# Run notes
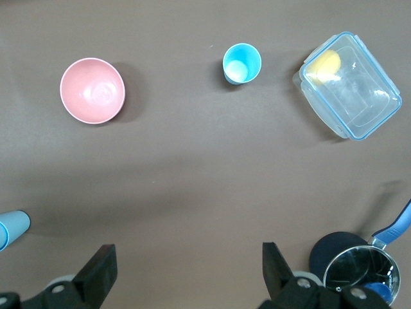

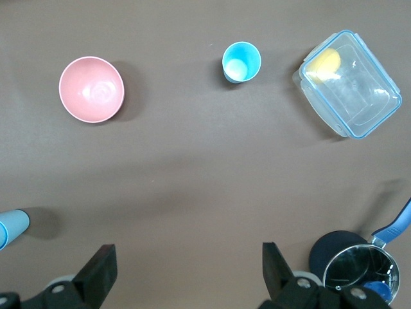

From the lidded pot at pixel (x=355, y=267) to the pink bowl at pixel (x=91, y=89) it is 74 cm.
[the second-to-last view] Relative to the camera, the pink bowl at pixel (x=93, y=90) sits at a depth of 55 cm.
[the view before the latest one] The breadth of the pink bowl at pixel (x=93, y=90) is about 13 cm.
